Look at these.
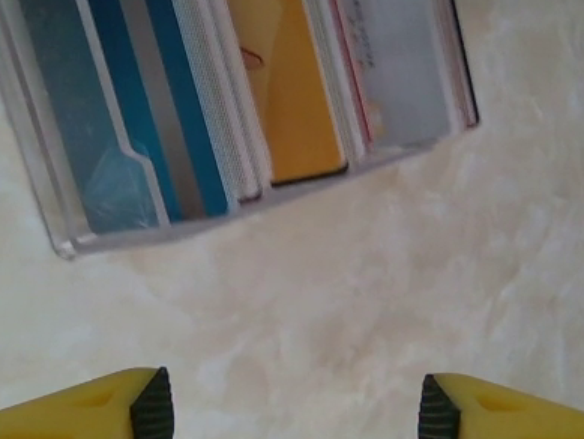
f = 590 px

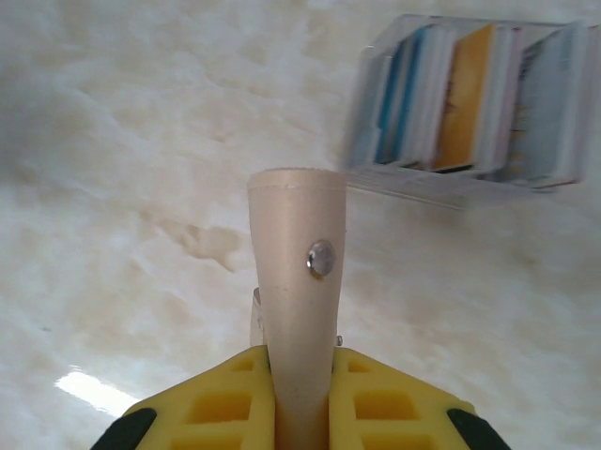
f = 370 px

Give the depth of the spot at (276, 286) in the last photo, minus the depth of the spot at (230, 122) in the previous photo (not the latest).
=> -3.7 in
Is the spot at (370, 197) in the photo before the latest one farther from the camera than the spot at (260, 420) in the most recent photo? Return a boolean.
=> True
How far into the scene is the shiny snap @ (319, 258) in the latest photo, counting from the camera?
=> Approximately 2.7 in
